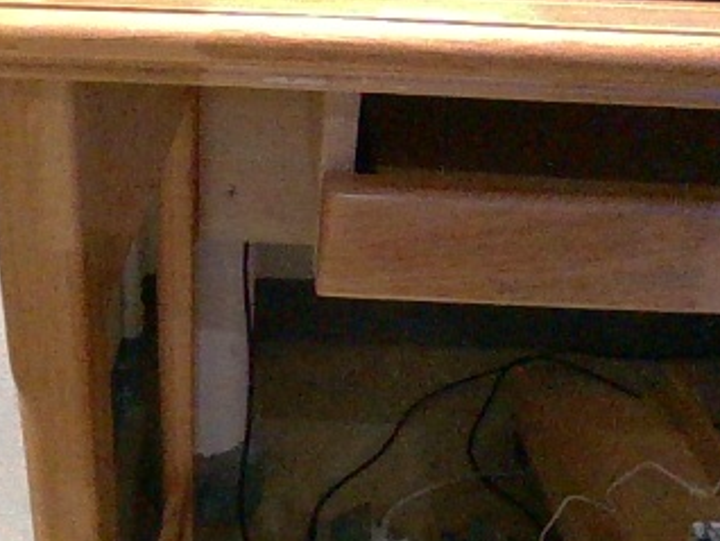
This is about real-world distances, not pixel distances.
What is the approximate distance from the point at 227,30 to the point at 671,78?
151 mm

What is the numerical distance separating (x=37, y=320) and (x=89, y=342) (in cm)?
2.8

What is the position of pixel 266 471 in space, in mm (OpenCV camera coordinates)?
(-132, 282, 1239)

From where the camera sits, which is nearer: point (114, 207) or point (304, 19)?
point (304, 19)

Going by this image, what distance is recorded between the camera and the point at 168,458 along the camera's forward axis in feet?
3.210

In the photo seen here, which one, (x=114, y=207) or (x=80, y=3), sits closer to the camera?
(x=80, y=3)

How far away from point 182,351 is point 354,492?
416 mm

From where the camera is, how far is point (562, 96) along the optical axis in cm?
32.6

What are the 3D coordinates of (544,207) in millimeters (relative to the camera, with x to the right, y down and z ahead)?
(70, -23, 364)

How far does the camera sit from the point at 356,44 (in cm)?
31.5

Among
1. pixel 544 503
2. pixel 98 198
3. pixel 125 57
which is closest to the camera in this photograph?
pixel 125 57

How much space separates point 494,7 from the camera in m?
0.348

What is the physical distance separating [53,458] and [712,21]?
33.3 centimetres

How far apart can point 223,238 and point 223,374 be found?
175 millimetres

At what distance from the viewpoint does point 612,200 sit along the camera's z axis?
368 mm

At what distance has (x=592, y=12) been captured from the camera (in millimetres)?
349

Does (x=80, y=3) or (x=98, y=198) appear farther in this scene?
(x=98, y=198)

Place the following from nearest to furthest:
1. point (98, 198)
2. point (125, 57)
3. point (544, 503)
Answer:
point (125, 57), point (98, 198), point (544, 503)

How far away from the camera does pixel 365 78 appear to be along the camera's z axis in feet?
1.057

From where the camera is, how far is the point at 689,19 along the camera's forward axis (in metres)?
0.351

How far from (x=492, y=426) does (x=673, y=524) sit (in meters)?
0.318

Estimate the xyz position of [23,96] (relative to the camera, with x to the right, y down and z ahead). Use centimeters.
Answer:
(-12.6, -6.6, 33.4)

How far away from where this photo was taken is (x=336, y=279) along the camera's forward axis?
369 mm
